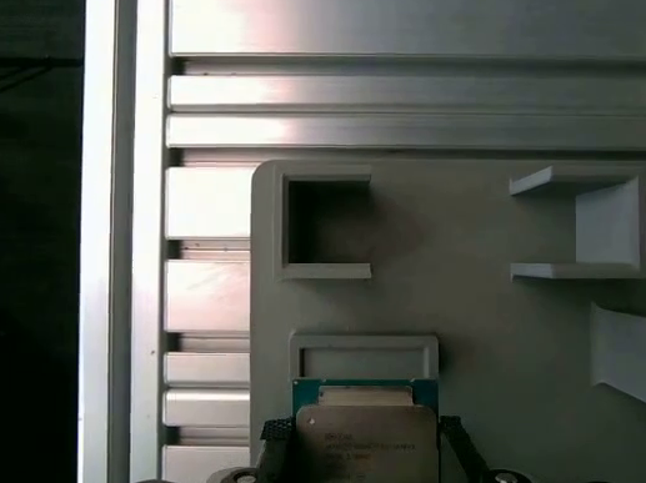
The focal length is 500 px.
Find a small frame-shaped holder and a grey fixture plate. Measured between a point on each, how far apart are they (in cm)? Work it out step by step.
Small frame-shaped holder: at (606, 192), depth: about 18.2 cm
Grey fixture plate: at (442, 234), depth: about 20.5 cm
Gap in the image plane: about 5.7 cm
Depth gap = 20.5 - 18.2 = 2.3 cm
Straight-line distance = sqrt(gap in the image plane^2 + depth gap^2) = sqrt(5.7^2 + 2.3^2) = 6.1 cm
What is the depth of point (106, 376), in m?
0.212
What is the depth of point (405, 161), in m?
0.207
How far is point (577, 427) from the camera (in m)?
0.203
